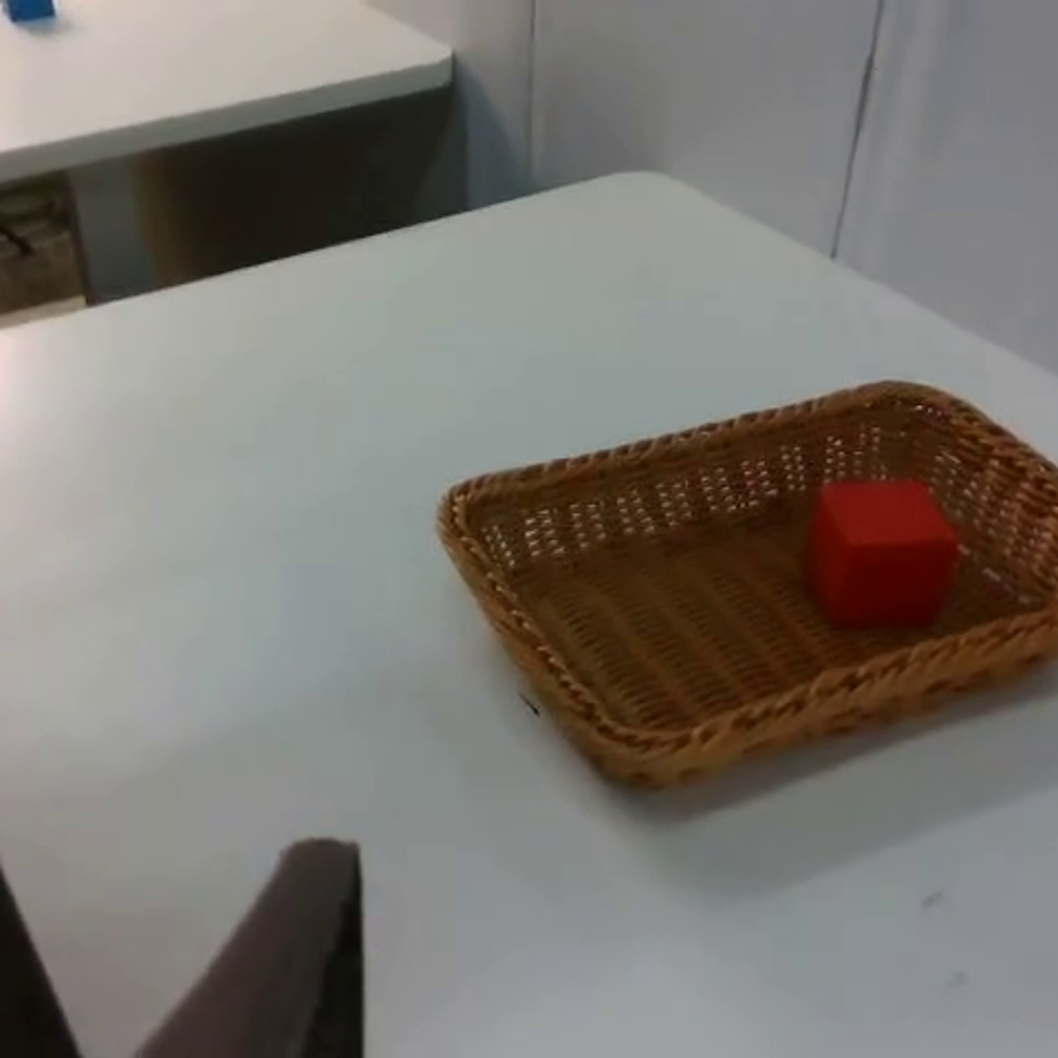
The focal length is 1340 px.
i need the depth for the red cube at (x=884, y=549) 59.9 centimeters
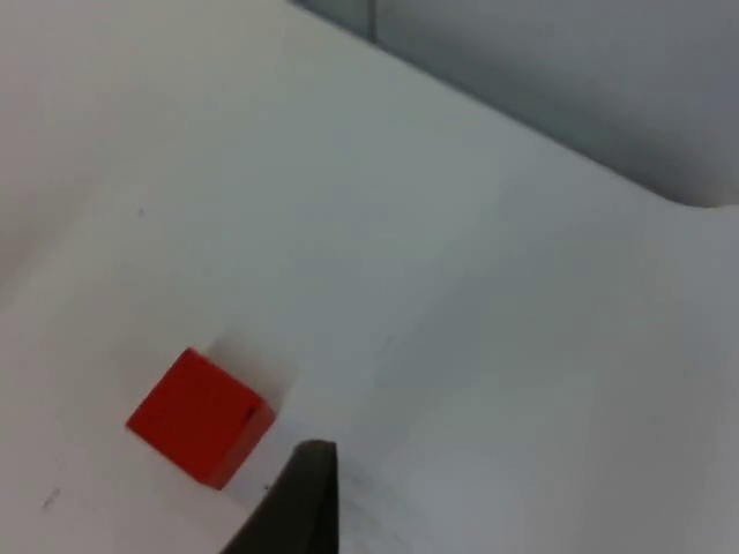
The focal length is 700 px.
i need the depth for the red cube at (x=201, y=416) 33.8 centimeters
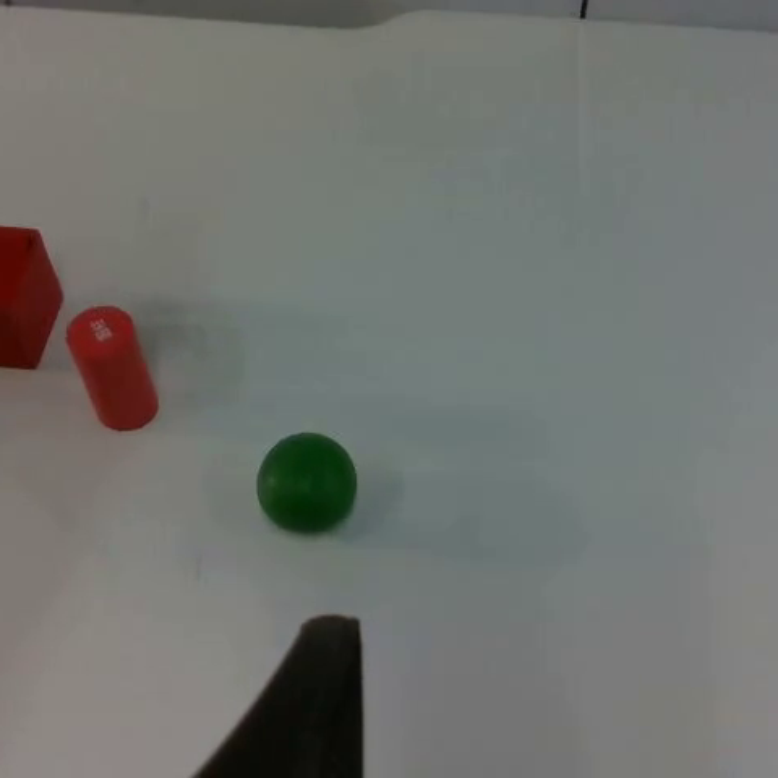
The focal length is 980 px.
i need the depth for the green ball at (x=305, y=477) 41.5 centimeters
